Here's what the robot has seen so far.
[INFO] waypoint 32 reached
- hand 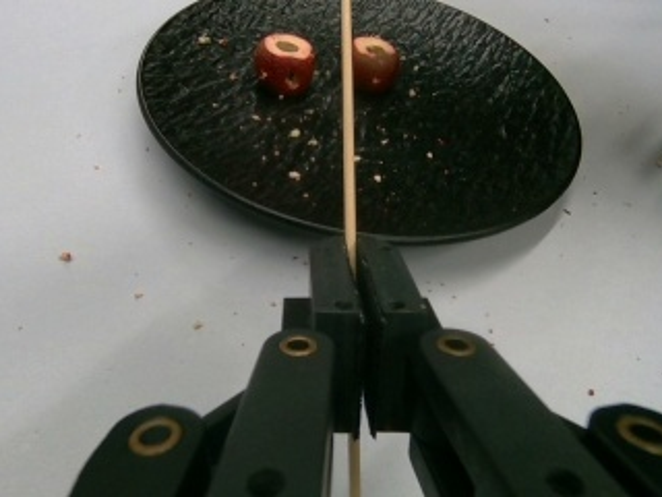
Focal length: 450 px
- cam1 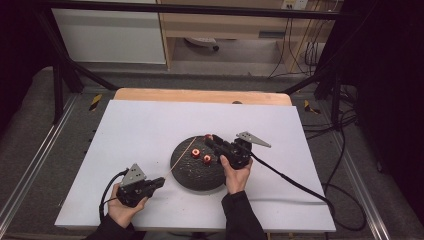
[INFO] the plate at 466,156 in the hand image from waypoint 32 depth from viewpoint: 8.2 inches.
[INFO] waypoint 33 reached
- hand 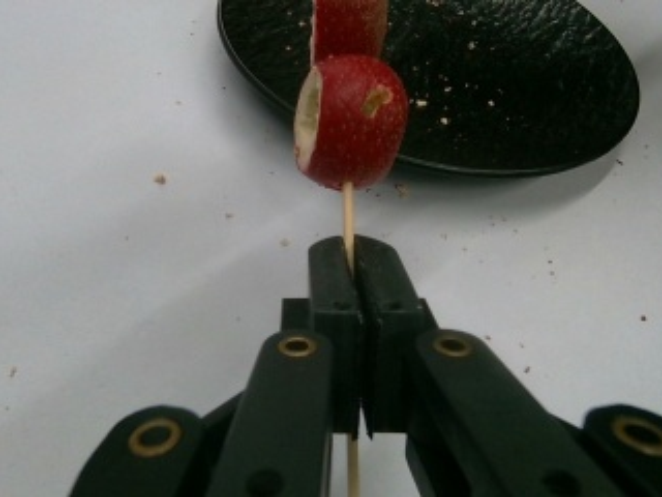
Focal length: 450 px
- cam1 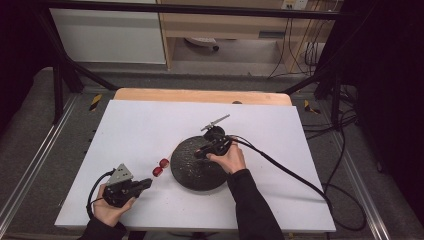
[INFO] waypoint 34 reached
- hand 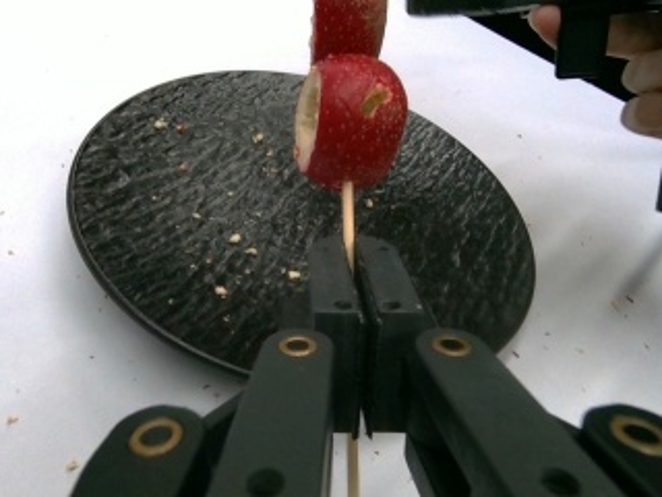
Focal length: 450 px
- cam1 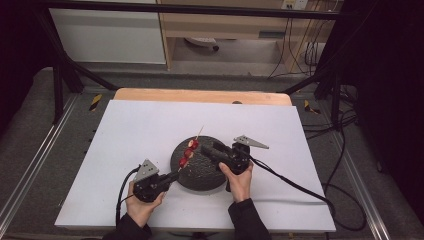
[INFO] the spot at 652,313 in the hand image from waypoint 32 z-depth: 7.2 inches.
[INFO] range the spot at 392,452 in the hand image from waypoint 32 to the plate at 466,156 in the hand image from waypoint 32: 5.3 inches.
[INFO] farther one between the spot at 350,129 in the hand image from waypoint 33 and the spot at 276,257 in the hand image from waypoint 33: The spot at 276,257 in the hand image from waypoint 33.
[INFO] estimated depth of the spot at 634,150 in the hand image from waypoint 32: 9.9 inches.
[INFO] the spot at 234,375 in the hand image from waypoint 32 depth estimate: 5.5 inches.
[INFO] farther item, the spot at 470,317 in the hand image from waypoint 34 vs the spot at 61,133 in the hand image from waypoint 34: The spot at 61,133 in the hand image from waypoint 34.
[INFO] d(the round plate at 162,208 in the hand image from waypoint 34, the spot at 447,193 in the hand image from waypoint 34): 5.7 inches.
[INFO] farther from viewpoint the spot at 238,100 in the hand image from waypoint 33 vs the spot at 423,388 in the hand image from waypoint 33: The spot at 238,100 in the hand image from waypoint 33.
